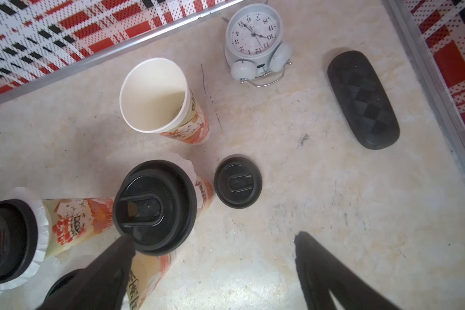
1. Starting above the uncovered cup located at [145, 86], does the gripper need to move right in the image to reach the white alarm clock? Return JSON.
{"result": "yes"}
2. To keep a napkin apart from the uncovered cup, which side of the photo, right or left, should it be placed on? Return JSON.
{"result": "right"}
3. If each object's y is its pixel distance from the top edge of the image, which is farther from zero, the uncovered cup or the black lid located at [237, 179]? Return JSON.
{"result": "the black lid"}
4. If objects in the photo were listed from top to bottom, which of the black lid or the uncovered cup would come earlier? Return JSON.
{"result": "the uncovered cup"}
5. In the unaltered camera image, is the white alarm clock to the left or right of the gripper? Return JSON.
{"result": "right"}
